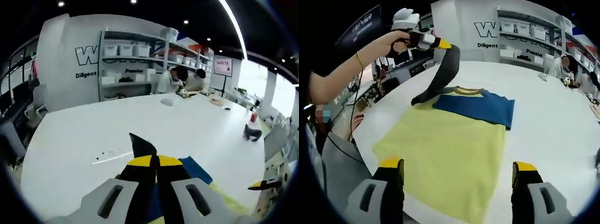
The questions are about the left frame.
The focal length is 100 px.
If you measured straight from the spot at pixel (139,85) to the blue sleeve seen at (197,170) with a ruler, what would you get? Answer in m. 2.566 meters
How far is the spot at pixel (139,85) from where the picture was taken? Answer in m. 2.608 meters
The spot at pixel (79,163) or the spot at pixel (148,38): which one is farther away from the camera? the spot at pixel (148,38)
